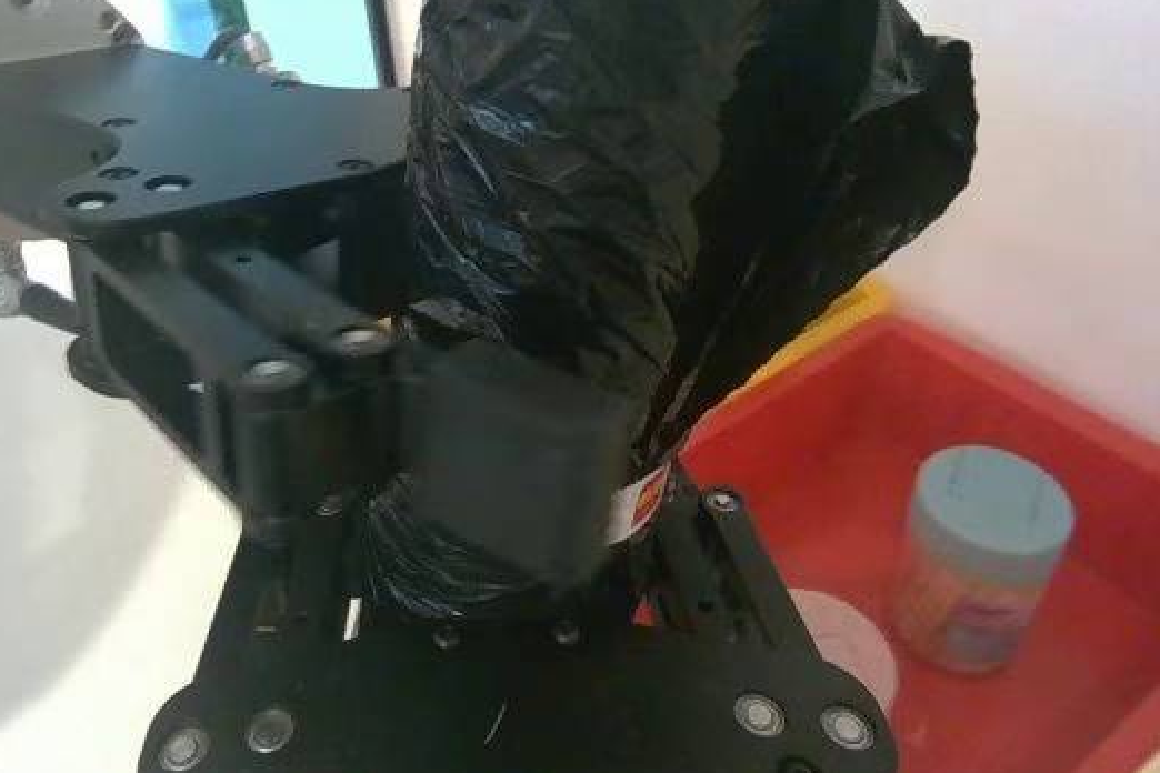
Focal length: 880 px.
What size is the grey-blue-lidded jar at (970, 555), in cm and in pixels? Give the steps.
Real size ~ 8.7 cm
Endpoints: (924, 656), (1017, 456)
Size in the image = sqrt((1017 - 924)**2 + (656 - 456)**2) = 221 px
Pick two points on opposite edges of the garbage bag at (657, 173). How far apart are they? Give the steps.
Real size ~ 5.6 cm
Endpoints: (410, 138), (938, 214)
Size in the image = sqrt((938 - 410)**2 + (214 - 138)**2) = 533 px
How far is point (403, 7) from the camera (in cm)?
86.8
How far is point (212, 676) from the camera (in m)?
0.110
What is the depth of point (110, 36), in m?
0.191
